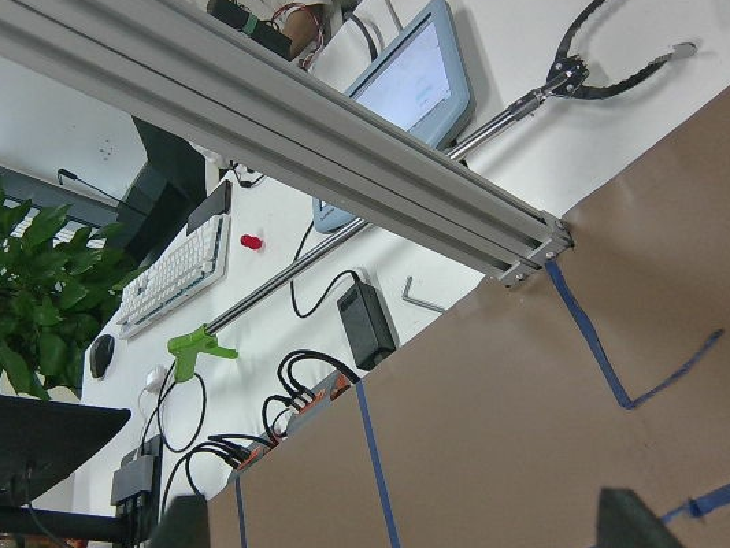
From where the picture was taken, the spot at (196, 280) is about 116.4 centimeters away.
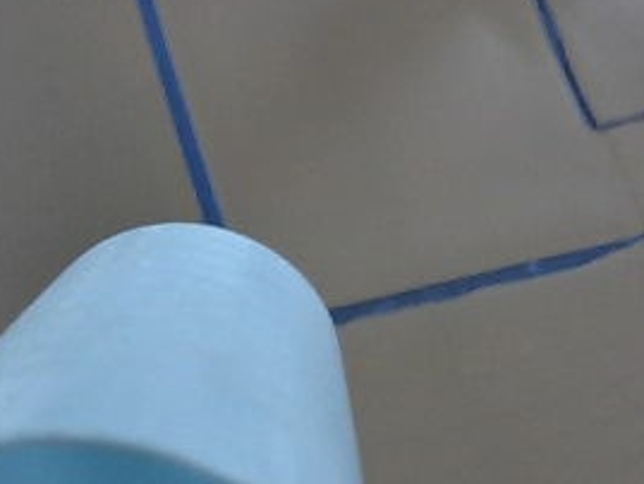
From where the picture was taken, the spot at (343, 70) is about 59.0 centimeters away.
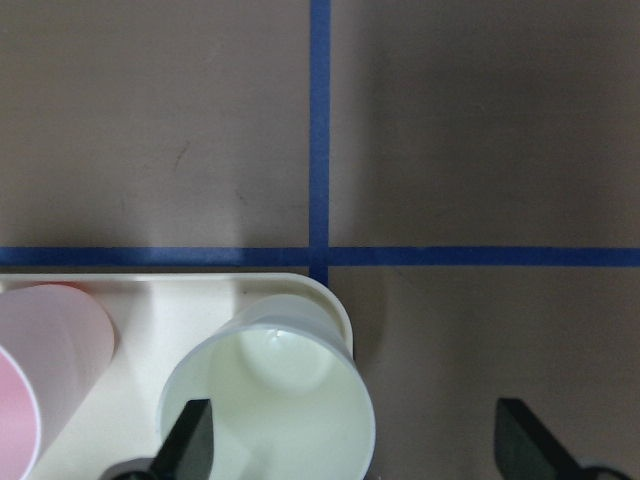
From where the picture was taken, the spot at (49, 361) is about 17.5 centimeters away.
